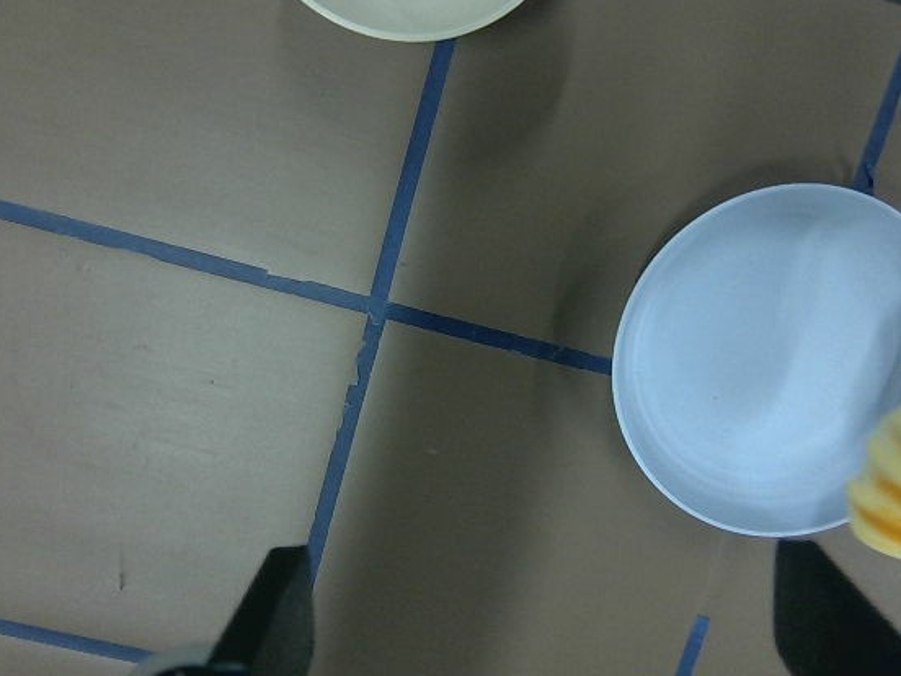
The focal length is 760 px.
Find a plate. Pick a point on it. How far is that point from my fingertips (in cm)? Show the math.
Where the fingertips would meet: at (537, 558), depth ≈ 16.0 cm
Plate: at (795, 312), depth ≈ 44.0 cm
Forward = object depth − fingertip depth = 44.0 − 16.0 = 28.0 cm
Right of the fingertips ≈ 17.1 cm
Down from the fingertips ≈ -4.3 cm
Distance = √(forward² + right² + down²) = √(28.0² + 17.1² + (-4.3)²) = 33.1 cm
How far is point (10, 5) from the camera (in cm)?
38.7
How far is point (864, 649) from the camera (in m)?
0.111
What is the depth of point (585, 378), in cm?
44.0
